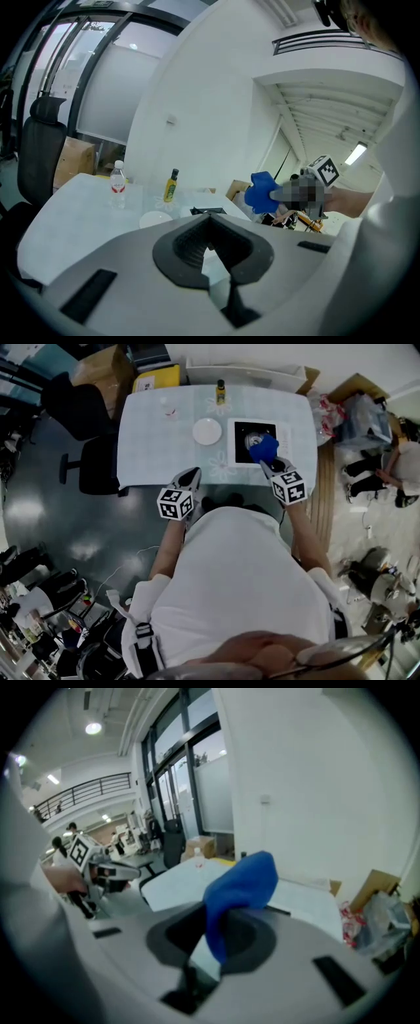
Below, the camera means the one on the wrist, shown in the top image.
[request] Of the point at 241,131 and the point at 154,143, which sits deeper in the scene?
[reply] The point at 241,131 is deeper.
[request] Estimate depth: the white wall at 210,98.
[reply] Around 104.5 centimetres.
[request] how far away is the point at 146,218 from the camera in this shot
[reply] About 34.9 centimetres.
